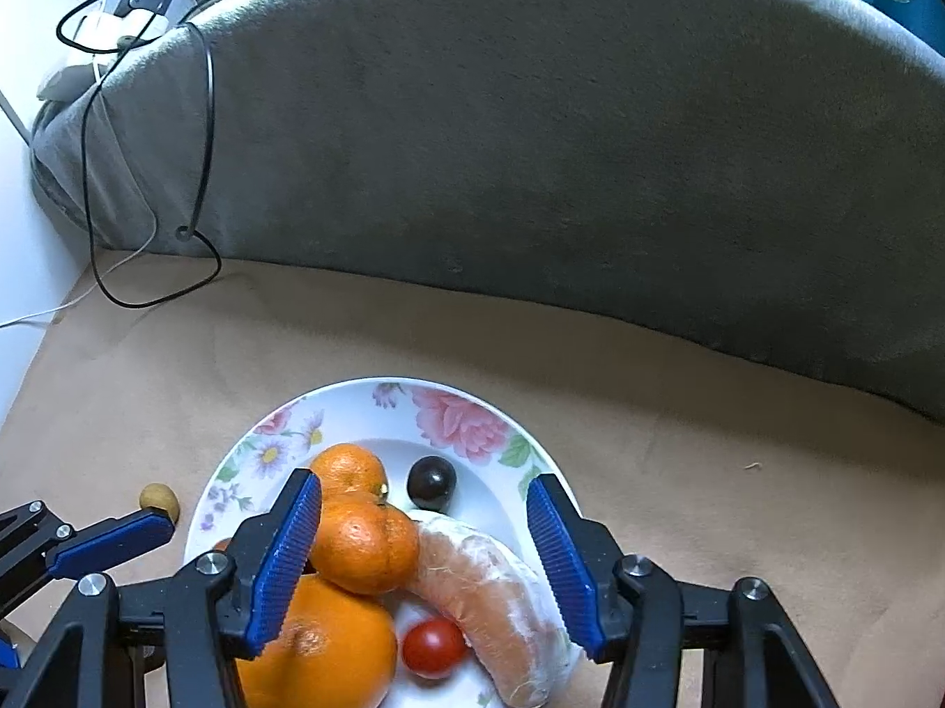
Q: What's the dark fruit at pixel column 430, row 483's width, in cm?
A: About 1.9cm.
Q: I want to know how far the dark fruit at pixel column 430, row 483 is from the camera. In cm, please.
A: About 16.7cm.
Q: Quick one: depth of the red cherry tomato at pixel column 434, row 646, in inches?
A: About 5.4in.
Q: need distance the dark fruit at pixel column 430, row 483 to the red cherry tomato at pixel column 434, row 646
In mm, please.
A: About 65mm.
